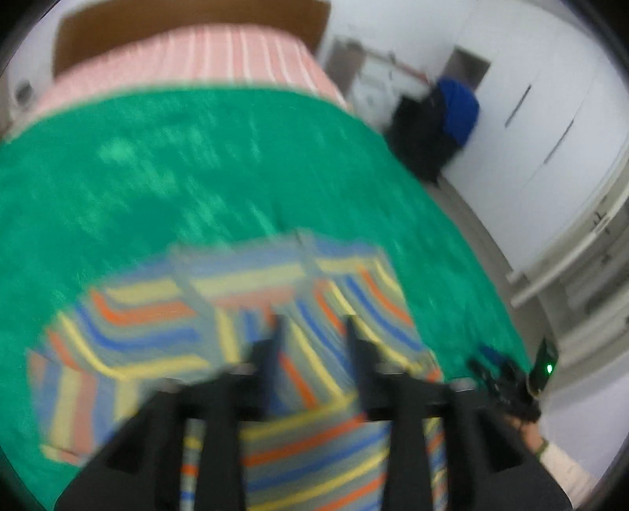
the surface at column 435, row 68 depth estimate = 64.6 inches
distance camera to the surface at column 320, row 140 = 22.1 inches
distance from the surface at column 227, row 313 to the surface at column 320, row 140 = 19.2 inches
